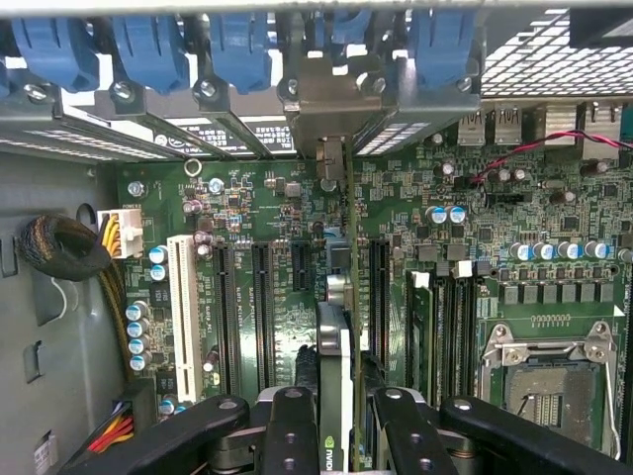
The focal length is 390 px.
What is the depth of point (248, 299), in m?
0.209
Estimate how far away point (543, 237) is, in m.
0.207
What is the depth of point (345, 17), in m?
0.079
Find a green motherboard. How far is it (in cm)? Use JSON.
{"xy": [268, 208], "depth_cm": 20.4}
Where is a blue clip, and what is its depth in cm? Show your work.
Location: (149, 50)
Edge pixels: (120, 59), (183, 45)
Apparent size = √((183 - 120)² + (59 - 45)²) = 65 px
True size ≈ 1.3 cm
Distance from the camera = focal length · true size / apparent size = 390 · 1.3 / 65 = 7.8 cm
